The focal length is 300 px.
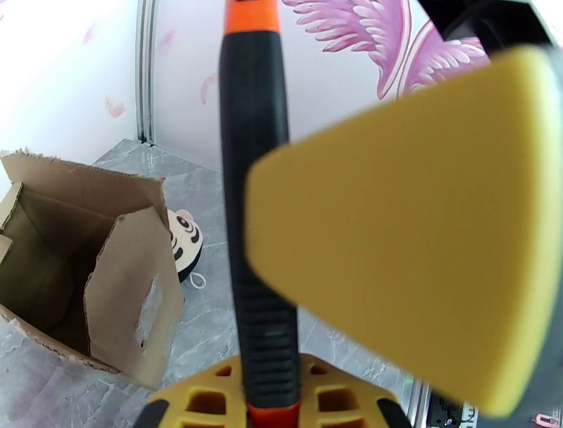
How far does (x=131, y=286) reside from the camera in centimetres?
18.9

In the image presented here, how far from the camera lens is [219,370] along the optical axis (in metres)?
0.078

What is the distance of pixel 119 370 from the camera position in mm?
168

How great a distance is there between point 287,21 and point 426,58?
25.0 cm

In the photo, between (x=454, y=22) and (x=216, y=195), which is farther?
(x=216, y=195)

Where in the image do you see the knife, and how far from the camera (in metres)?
(239,211), 0.056 metres

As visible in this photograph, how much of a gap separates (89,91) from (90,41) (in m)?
0.106

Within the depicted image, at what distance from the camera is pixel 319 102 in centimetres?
50.8

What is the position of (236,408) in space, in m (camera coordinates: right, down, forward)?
(-0.009, 0.045, 0.060)

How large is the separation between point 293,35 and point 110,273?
0.480 meters

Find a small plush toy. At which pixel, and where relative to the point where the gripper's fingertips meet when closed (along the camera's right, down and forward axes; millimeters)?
(185,243), offset (-114, -19, 270)

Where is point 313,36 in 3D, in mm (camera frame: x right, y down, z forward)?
(68, -320, 440)

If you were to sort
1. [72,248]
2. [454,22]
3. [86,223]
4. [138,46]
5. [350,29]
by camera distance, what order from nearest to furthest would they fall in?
[454,22]
[86,223]
[72,248]
[350,29]
[138,46]

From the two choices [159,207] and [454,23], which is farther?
[159,207]

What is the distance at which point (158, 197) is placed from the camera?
20.8 centimetres

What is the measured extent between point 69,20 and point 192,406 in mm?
570

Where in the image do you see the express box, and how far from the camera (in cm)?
(78, 274), 35.7 cm

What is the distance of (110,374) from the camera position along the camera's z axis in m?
0.288

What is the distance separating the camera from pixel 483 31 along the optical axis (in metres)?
0.068

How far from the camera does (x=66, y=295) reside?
1.099ft
